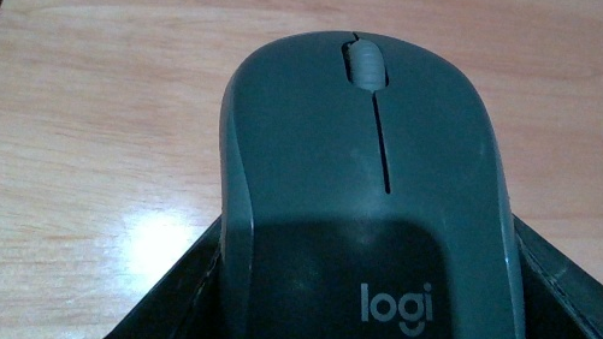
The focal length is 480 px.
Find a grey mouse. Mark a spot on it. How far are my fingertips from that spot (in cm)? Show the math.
Where the fingertips would meet: at (359, 228), depth ≈ 10.0 cm
Grey mouse: at (371, 280), depth ≈ 7.2 cm
Ahead = object depth − fingertip depth = 7.2 − 10.0 = -2.8 cm
Right of the fingertips ≈ 0.0 cm
Down from the fingertips ≈ 0.2 cm
Straight-line distance = √(ahead² + right² + down²) = √((-2.8)² + 0.0² + 0.2²) = 2.8 cm
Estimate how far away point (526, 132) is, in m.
0.190
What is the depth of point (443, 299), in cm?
7.3
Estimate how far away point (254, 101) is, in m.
0.093
